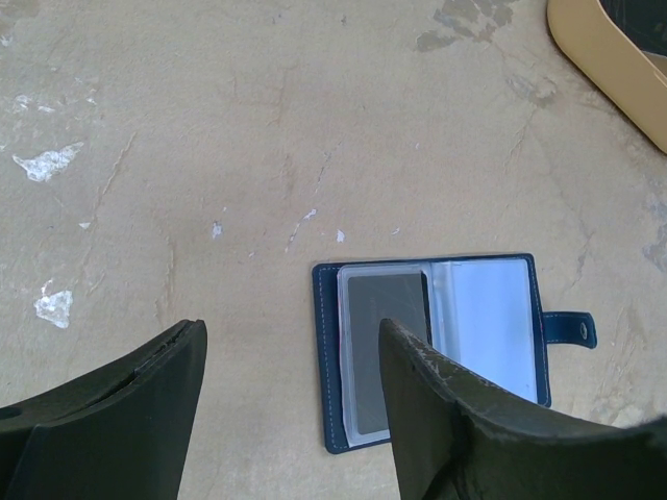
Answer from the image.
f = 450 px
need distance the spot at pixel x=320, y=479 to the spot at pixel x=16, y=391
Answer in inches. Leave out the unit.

6.2

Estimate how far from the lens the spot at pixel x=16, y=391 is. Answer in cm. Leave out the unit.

19.4

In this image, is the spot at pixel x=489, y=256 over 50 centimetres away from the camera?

nope

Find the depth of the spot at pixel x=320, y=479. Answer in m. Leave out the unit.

0.241

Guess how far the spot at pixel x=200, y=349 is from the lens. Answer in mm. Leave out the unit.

137

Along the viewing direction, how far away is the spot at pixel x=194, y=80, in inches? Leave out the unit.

9.5

